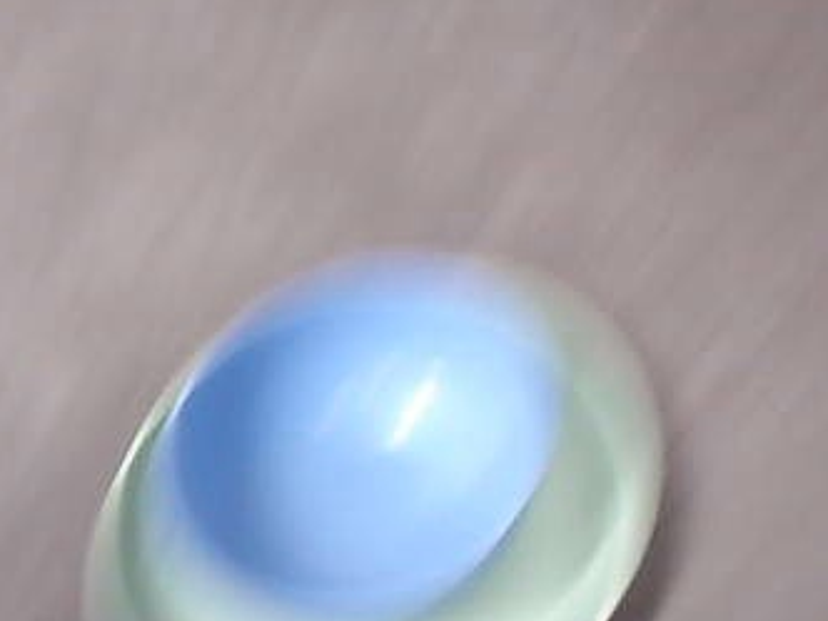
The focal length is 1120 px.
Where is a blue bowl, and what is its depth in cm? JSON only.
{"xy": [357, 445], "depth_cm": 43.6}
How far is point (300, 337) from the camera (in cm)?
42.4
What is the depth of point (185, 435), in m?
0.39
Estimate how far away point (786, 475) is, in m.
0.42
